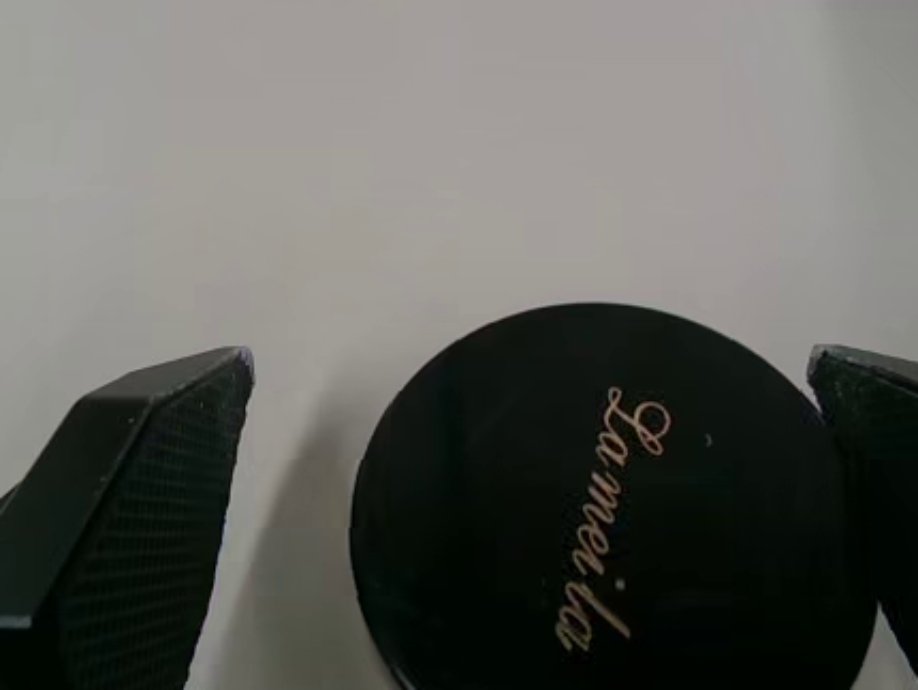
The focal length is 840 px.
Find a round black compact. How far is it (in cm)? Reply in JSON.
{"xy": [618, 603], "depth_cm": 7.1}
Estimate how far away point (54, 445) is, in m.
0.07
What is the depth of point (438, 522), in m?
0.08
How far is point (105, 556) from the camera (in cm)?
6.1
